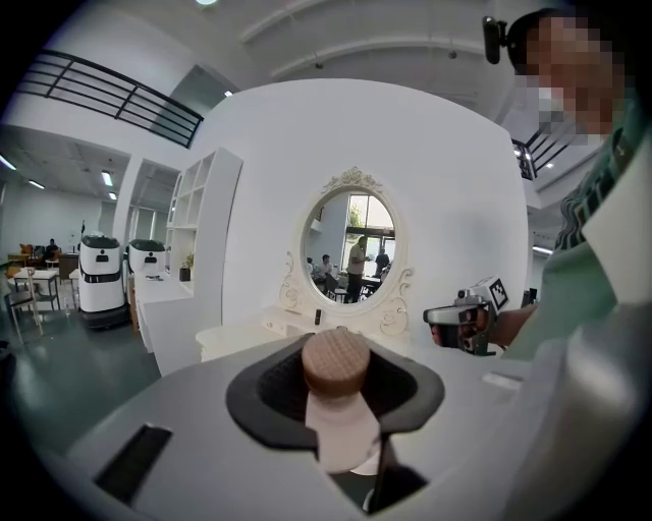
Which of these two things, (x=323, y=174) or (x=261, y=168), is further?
(x=261, y=168)

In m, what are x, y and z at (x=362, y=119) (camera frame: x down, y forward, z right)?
(-0.803, 0.684, 0.198)

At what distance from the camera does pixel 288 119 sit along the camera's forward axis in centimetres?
91.5

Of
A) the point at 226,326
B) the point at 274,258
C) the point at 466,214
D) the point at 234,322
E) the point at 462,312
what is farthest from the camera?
the point at 234,322

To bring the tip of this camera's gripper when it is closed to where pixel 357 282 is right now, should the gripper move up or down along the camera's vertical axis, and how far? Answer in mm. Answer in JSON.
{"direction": "down", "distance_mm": 49}

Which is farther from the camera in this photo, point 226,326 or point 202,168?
point 202,168

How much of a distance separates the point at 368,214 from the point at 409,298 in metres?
0.415

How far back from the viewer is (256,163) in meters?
1.013

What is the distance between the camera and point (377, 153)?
0.649 metres

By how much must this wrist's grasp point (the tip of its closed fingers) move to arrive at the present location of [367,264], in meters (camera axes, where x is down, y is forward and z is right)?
(-0.035, 0.568, 0.171)

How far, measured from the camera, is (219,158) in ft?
2.920

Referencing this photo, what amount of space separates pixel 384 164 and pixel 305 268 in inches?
25.25

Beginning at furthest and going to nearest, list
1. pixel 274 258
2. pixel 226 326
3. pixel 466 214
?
pixel 274 258 > pixel 226 326 > pixel 466 214

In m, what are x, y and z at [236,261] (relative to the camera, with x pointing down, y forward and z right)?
(0.007, 1.036, -0.666)

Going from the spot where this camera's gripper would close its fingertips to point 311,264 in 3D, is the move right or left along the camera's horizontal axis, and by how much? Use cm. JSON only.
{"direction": "left", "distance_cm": 9.0}

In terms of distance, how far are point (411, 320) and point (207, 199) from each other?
4.662 feet

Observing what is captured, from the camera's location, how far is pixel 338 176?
72.5 centimetres

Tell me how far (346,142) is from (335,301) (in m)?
0.845

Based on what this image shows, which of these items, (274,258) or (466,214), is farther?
(274,258)

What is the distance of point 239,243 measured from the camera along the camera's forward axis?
1029mm

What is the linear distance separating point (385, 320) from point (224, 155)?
4.995ft

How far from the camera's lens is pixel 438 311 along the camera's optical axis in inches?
9.09

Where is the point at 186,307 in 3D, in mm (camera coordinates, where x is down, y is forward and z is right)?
(341, 843, -999)

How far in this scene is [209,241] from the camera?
969mm

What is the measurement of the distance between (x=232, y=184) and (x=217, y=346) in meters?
1.156

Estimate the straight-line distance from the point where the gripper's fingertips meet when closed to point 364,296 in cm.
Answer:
59.7

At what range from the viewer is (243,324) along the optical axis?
0.725 meters
